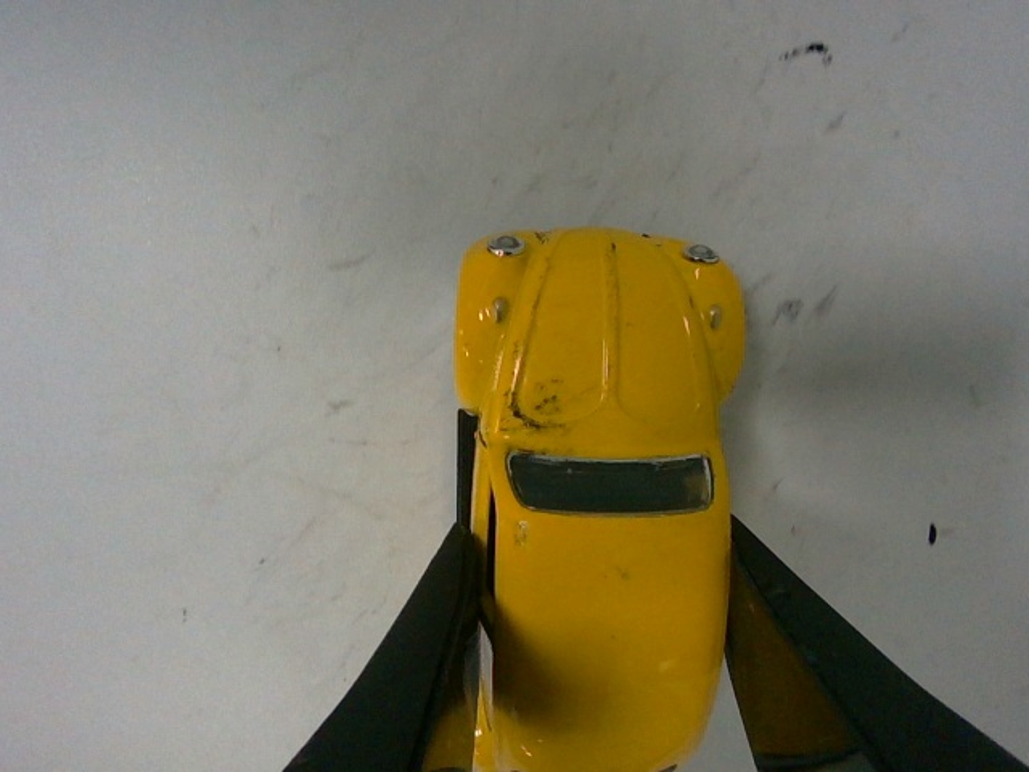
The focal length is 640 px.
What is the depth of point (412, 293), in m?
0.117
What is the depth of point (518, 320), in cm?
9.0
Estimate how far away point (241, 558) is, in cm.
12.3
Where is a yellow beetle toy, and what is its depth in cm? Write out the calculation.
Position in the image: (598, 484)
Endpoints: (473, 500), (729, 500)
Apparent size = 729 − 473 = 256 px
Actual size ≈ 3.5 cm
Depth = focal length × actual size / apparent size = 640 × 3.5 / 256 = 8.8 cm
